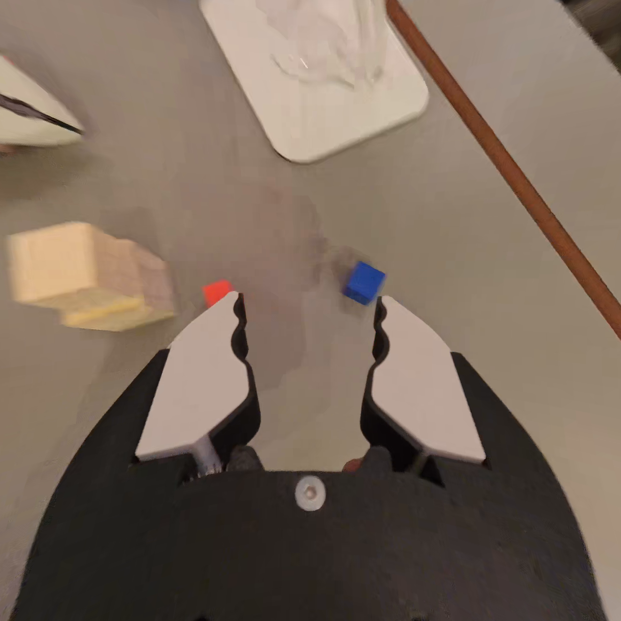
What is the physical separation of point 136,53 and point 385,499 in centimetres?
42.1

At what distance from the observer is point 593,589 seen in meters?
0.043

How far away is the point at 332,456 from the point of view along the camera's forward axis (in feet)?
0.698

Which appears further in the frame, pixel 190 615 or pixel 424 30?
pixel 424 30

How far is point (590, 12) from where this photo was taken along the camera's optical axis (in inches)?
49.35

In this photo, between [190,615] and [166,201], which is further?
[166,201]

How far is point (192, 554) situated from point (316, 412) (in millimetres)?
183

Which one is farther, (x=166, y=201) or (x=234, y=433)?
(x=166, y=201)

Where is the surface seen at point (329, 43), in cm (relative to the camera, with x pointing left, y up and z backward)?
(-1.9, 26.8, -26.2)

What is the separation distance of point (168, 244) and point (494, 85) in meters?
0.366

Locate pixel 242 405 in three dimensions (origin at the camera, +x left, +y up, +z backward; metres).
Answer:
(0.019, -0.026, -0.071)

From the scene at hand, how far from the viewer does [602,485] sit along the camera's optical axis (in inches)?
8.37

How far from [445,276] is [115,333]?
296 mm

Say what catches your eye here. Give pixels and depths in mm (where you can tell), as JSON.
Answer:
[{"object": "red cube", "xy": [216, 290]}, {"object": "blue cube", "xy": [364, 282], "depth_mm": 210}]

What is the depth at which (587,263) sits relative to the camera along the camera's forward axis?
0.242 metres

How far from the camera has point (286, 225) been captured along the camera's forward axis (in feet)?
0.800

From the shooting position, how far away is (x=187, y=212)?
24.4 centimetres

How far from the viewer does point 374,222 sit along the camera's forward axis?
0.806ft
